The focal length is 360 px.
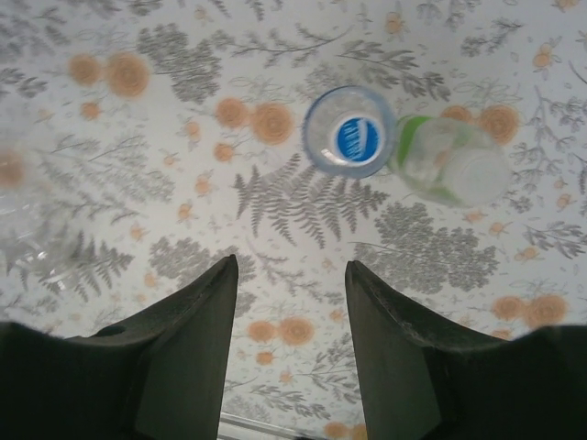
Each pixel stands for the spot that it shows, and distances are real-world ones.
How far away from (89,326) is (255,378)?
21.4 centimetres

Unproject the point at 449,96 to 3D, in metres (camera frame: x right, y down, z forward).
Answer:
(0.145, -0.115, 0.337)

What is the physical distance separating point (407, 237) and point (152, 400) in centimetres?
35.1

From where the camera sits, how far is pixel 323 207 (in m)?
0.377

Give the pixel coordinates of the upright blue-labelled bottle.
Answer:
(349, 139)

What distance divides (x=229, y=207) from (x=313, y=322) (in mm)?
165

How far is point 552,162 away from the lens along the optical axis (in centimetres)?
35.1

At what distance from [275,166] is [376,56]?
140mm

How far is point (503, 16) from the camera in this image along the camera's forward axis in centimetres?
31.5

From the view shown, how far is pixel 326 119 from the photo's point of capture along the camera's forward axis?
0.219 meters

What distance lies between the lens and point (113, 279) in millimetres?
416

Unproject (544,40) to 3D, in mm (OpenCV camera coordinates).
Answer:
(222, -159, 319)

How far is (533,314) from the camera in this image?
40.3cm

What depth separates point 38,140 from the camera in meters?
0.370

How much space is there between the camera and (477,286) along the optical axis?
15.58 inches

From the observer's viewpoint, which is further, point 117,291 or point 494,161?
point 117,291

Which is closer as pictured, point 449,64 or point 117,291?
point 449,64

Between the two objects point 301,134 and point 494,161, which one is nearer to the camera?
point 494,161
